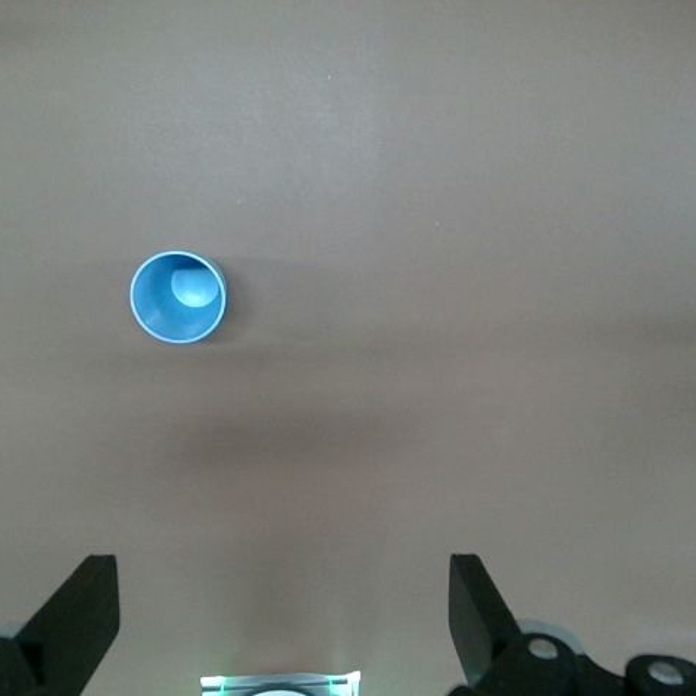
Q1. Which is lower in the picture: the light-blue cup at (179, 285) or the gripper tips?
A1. the gripper tips

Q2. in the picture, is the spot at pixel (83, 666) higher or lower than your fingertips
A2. lower

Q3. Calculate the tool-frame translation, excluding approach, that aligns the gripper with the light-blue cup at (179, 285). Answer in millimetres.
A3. left: 135 mm / up: 95 mm

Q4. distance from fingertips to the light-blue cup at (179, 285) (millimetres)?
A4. around 450 mm

